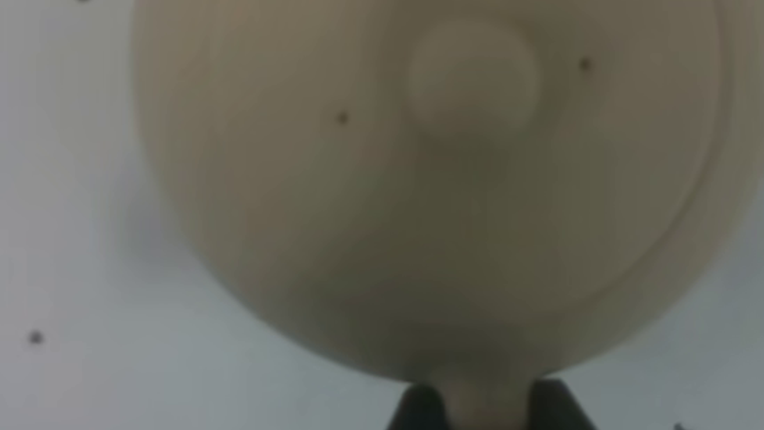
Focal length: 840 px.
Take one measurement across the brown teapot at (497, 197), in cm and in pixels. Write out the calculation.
Real size ≈ 11.4 cm
Edges: (169, 197), (752, 197)
Size in the image = 752 - 169 = 583 px
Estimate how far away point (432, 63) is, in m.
0.145
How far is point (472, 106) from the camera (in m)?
0.147
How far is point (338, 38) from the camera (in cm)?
14.5
